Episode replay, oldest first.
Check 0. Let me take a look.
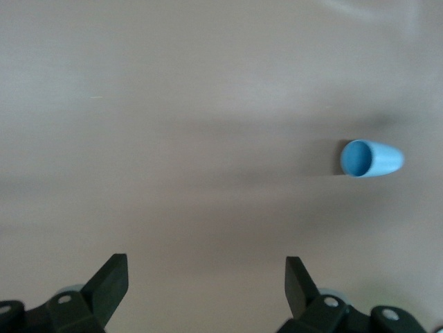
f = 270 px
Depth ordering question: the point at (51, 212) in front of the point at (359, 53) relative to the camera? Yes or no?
yes
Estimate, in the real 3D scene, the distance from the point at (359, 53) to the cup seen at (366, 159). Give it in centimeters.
21.9
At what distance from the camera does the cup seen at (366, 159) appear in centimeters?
57.9
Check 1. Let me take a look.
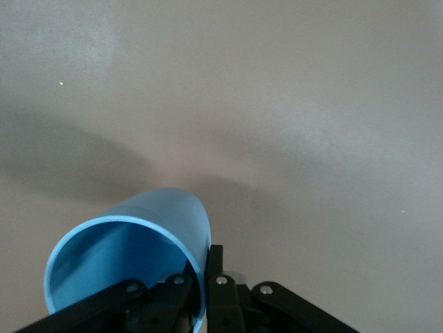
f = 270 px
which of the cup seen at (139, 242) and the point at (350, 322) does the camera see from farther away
point at (350, 322)
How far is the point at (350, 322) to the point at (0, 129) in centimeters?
49.9
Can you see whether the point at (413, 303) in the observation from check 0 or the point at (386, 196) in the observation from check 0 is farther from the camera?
point at (413, 303) in the observation from check 0
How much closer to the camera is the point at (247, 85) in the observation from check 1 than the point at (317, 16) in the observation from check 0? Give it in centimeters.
21.9
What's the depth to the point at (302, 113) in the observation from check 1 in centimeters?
29.5
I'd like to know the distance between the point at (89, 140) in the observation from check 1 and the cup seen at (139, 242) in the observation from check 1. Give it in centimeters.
12.3
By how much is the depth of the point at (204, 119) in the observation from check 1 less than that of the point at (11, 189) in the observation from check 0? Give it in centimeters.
13.5
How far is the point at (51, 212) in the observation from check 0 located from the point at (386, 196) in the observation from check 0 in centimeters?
70.2
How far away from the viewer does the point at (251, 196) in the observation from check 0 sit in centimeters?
53.6
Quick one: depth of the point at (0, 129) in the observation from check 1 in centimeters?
25.1
